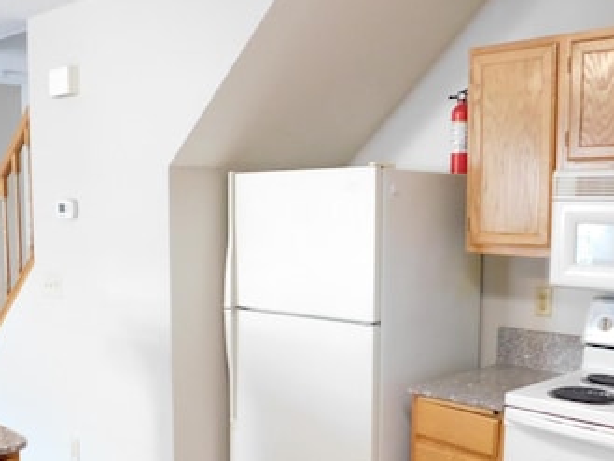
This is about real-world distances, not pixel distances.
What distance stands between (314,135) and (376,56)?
428 mm

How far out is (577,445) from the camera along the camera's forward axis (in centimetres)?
233

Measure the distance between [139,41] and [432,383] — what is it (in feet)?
5.70

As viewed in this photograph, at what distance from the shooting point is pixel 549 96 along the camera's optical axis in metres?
2.71

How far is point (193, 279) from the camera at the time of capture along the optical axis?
318 centimetres

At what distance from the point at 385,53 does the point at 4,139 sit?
12.4 feet

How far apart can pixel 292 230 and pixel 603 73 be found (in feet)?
3.80

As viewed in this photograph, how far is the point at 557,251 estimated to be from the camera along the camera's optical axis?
263 centimetres

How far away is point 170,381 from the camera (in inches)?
123

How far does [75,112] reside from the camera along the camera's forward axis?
11.6ft

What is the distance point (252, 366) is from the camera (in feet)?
10.3

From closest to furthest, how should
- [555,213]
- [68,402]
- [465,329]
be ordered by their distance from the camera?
[555,213] → [465,329] → [68,402]

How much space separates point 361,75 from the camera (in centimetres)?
317

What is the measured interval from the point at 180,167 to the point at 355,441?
1236 millimetres

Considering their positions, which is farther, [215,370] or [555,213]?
[215,370]

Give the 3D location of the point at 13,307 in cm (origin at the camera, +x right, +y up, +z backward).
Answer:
(-151, -39, -405)

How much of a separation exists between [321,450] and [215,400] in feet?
1.90

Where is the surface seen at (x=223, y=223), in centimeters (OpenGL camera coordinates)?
(-35, 3, -328)

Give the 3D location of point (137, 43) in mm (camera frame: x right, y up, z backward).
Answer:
(-674, 734, -3208)

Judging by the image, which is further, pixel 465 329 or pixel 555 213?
pixel 465 329

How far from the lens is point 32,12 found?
12.1 feet

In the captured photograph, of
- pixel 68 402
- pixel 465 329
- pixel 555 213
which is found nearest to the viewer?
pixel 555 213

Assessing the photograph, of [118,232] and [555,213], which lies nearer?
[555,213]
